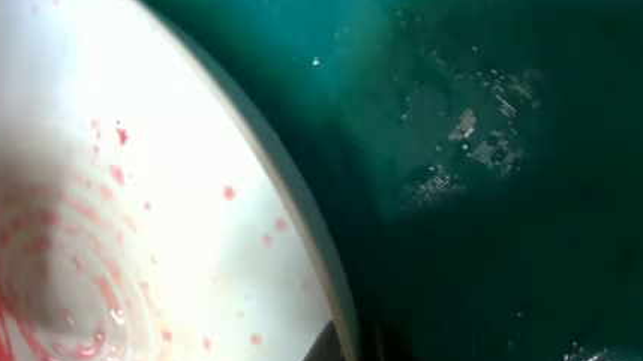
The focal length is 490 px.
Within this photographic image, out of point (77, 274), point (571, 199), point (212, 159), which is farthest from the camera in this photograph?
point (77, 274)

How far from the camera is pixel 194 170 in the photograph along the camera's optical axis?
0.107 meters

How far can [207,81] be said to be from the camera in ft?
0.324

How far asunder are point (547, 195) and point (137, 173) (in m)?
0.087

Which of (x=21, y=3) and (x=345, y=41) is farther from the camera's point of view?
(x=21, y=3)

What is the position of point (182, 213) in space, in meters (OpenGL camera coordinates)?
(-0.031, -0.007, -0.111)

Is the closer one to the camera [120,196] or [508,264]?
[508,264]

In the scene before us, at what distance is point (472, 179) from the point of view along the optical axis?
8.5cm

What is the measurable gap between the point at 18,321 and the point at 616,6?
16.9 centimetres

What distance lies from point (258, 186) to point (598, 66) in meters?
0.066

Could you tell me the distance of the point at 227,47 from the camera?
99mm

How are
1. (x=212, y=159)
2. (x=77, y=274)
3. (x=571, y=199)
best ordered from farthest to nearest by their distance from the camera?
1. (x=77, y=274)
2. (x=212, y=159)
3. (x=571, y=199)

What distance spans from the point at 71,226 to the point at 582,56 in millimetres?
122

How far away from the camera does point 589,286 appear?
8.1 centimetres

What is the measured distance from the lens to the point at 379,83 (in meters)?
0.088

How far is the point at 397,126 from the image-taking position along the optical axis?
0.088 metres

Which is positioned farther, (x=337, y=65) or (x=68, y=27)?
(x=68, y=27)

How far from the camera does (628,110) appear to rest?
0.072m

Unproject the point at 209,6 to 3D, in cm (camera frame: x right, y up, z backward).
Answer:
(-2.2, 3.5, -9.9)

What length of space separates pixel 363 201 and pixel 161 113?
4.8cm

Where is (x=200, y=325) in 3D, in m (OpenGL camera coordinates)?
(-0.028, -0.034, -0.117)

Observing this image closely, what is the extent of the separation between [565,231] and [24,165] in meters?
0.129

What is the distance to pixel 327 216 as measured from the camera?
3.87 inches
